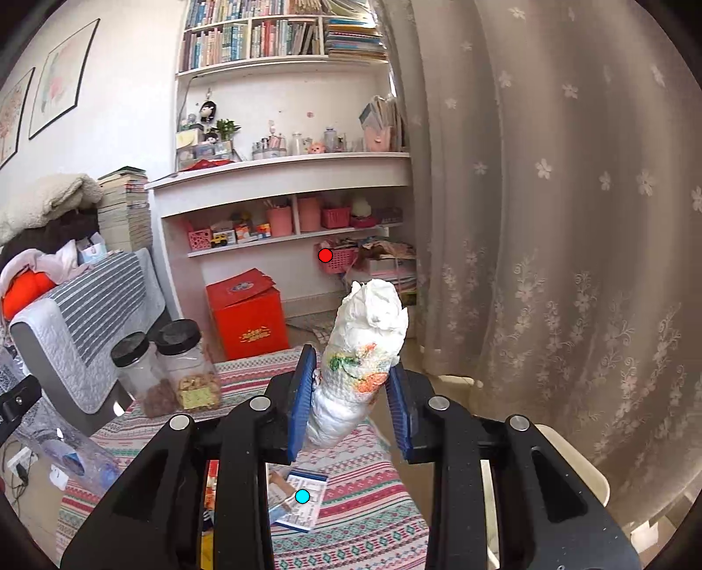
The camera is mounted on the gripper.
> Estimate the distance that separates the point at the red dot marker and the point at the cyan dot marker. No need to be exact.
41 inches
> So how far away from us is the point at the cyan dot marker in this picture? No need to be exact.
11 inches
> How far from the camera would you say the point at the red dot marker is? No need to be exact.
49 inches
